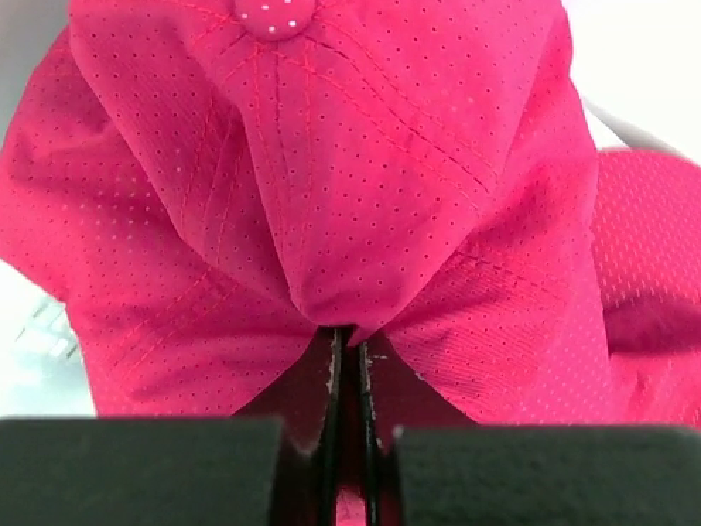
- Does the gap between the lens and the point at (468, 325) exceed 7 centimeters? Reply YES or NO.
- YES
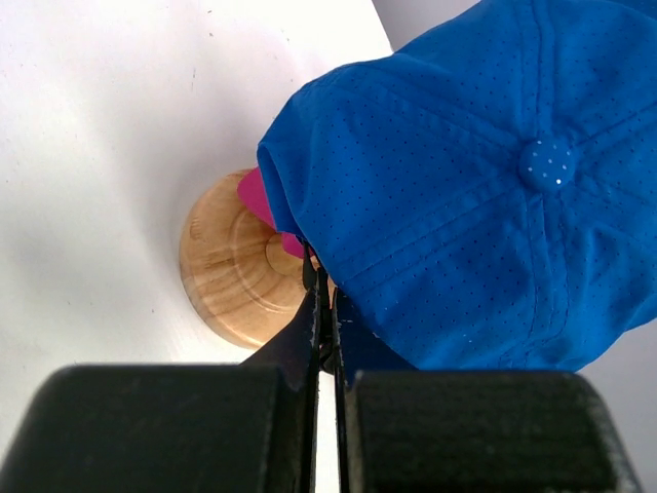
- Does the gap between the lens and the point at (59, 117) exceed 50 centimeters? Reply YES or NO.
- NO
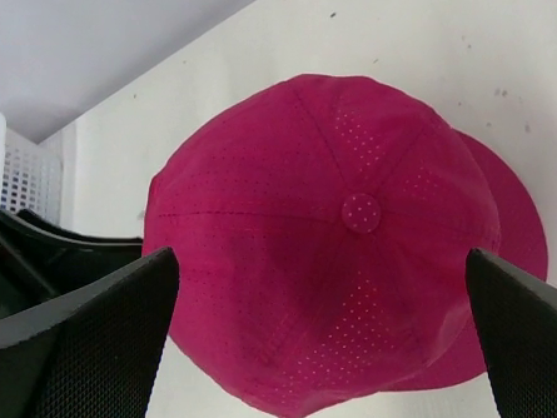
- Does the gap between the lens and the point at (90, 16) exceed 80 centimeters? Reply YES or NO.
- NO
